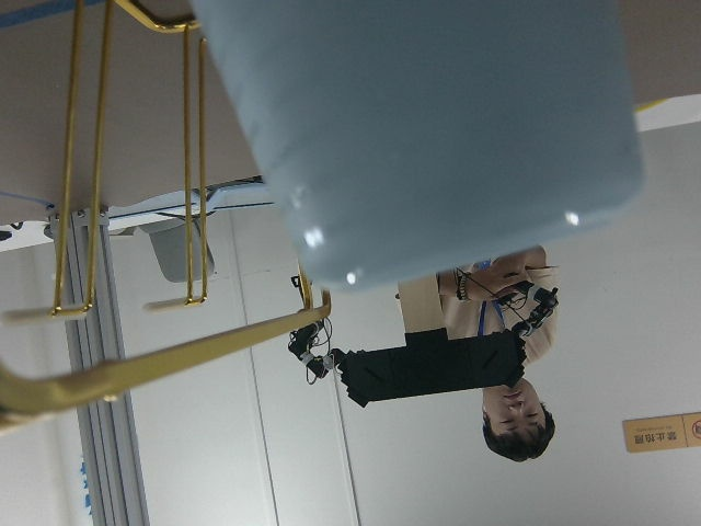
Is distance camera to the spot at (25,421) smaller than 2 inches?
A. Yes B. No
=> B. No
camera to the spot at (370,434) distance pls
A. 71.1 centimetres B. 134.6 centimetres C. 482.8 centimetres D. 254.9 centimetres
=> D. 254.9 centimetres
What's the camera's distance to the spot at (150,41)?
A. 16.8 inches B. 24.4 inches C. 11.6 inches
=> C. 11.6 inches
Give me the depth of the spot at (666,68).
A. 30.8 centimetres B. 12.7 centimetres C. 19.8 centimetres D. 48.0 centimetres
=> D. 48.0 centimetres
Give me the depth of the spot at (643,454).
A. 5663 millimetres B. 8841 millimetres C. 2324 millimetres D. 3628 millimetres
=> C. 2324 millimetres
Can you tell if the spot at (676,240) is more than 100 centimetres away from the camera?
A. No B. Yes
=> B. Yes
